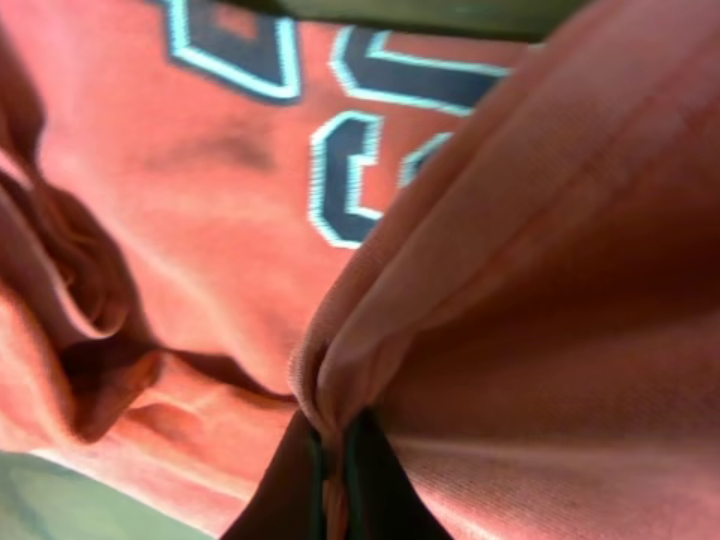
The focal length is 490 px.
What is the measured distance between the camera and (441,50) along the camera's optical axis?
0.328ft

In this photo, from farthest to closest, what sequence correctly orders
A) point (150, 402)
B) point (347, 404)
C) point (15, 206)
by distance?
point (150, 402) > point (15, 206) > point (347, 404)

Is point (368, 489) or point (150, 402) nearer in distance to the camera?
point (368, 489)

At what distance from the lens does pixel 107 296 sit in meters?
0.131

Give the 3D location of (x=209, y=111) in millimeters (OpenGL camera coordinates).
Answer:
(-34, 35, -106)

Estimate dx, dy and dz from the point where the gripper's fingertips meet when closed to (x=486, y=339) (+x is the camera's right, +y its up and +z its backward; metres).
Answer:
(0.032, 0.020, -0.009)

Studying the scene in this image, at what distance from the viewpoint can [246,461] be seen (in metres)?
0.132

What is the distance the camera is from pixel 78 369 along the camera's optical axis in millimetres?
132

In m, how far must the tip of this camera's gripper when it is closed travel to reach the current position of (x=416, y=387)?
0.021

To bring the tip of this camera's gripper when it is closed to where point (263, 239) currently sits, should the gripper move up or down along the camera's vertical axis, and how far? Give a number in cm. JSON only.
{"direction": "up", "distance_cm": 4.2}

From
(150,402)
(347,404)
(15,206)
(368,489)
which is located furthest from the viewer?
(150,402)

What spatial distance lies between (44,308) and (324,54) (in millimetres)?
93

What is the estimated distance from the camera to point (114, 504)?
0.173 m

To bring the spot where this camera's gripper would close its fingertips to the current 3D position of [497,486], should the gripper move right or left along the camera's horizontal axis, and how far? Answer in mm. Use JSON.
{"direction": "right", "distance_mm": 34}

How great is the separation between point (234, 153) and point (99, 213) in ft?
0.138

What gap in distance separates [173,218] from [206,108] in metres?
0.027

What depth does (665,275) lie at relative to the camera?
101mm

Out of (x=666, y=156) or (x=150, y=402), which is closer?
(x=666, y=156)

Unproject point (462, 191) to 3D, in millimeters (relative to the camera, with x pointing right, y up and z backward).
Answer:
(19, 15, -91)

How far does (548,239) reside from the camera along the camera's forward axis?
0.097m

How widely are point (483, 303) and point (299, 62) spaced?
6.5cm

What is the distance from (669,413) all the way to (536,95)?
66 millimetres

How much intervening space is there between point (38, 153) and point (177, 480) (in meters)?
0.101

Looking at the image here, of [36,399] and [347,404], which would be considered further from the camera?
[36,399]

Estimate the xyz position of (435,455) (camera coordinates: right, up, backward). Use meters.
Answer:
(0.015, -0.038, -0.101)

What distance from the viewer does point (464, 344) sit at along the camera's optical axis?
0.339ft

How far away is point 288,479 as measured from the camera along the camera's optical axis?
66 mm
